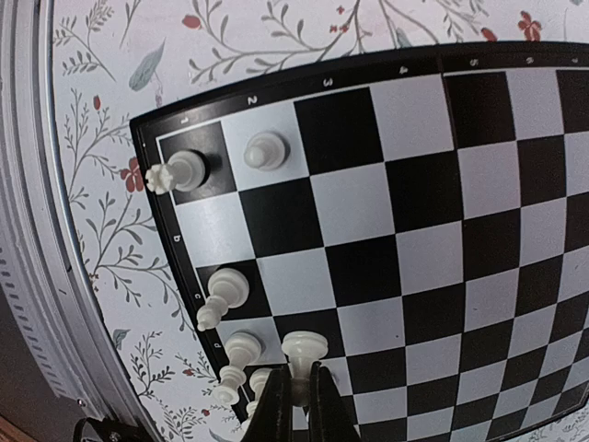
Compute the depth of the spot at (147, 138) in camera coordinates.
A) 3.6 in
B) 1.7 in
C) 5.2 in
D) 2.5 in
Answer: C)
Give an estimate of the distance between the spot at (329, 209) and the spot at (419, 211).
A) 1.5 in
B) 0.9 in
Answer: A)
From this vantage point, how far off is the spot at (59, 306)?
A) 7.5 in
B) 4.2 in
Answer: A)
what depth is the spot at (376, 125) at
A) 4.7 in
B) 2.9 in
Answer: A)
How far do you reckon the spot at (318, 85) is from the spot at (147, 138)?
A) 1.1 in
B) 0.6 in
C) 3.2 in
D) 1.8 in
Answer: C)
Between the spot at (59, 306) and the spot at (375, 349), what's the distance?
A) 4.7 in
B) 9.0 in
Answer: B)
